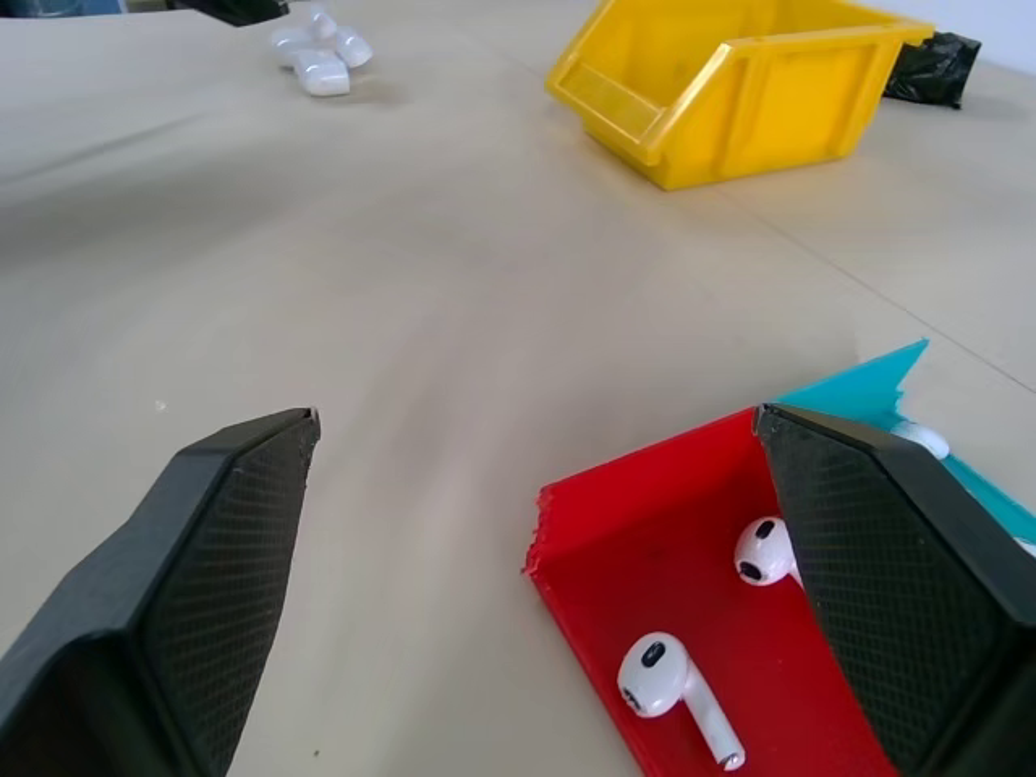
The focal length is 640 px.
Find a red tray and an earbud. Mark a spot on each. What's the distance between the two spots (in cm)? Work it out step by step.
Red tray: at (632, 554), depth: about 20.3 cm
Earbud: at (764, 557), depth: about 18.9 cm
Gap in the image plane: about 3.7 cm
Depth gap = 20.3 - 18.9 = 1.4 cm
Total distance = sqrt(gap in the image plane^2 + depth gap^2) = sqrt(3.7^2 + 1.4^2) = 4.0 cm
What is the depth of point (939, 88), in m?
0.522
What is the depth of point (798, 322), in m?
0.309
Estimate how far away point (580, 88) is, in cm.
41.4
